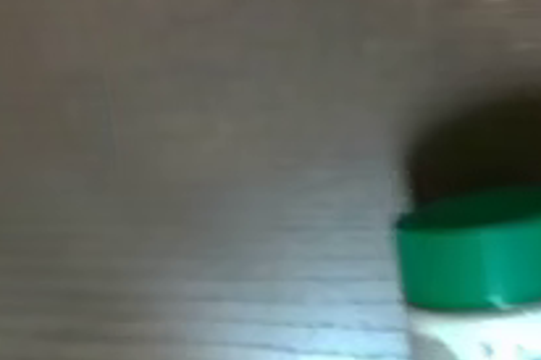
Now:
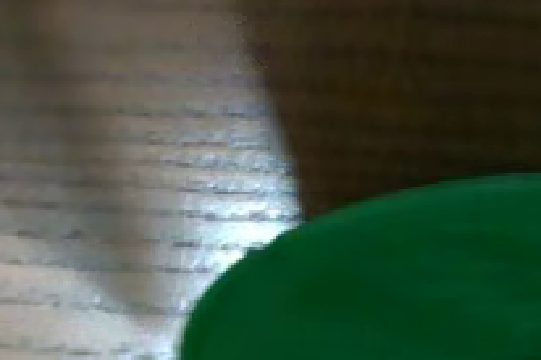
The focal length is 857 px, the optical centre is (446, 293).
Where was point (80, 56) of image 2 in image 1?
[329, 160]
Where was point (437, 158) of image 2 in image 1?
[460, 189]
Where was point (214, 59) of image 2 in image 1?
[377, 158]
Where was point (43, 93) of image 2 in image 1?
[314, 175]
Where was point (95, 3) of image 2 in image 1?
[335, 141]
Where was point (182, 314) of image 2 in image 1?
[362, 260]
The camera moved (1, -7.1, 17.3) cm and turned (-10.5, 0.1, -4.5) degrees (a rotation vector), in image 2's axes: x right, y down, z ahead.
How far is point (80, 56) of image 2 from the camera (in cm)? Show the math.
Same point in image 1: (329, 160)
Lens distortion: small
Corrected for the turn = (329, 160) rotated by (10.5, -0.1, 4.5) degrees = (339, -17)
Shift in x = 339 - 80 = 259 px
Pixels from centre = 339 - 446 = -107 px
Depth = (focal length × move right - pixels from centre × move ahead) / shift = (857 × 1 - (-107) × 17.3) / 259 = (857 - (-1851.1)) / 259 = 2708.1 / 259 = 10.5 cm
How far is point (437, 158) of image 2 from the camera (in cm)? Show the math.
Same point in image 1: (460, 189)
Lens distortion: small
Corrected for the turn = (460, 189) rotated by (10.5, -0.1, 4.5) degrees = (474, 26)
Shift in y = 26 - 158 = -132 px
Pixels from centre = 26 - 293 = -267 px
Depth = (focal length × move down - pixels from centre × move ahead) / shift = (857 × (-7.1) - (-267) × 17.3) / (-132) = (-6084.7 - (-4619.1)) / (-132) = -1465.6 / (-132) = 11.1 cm
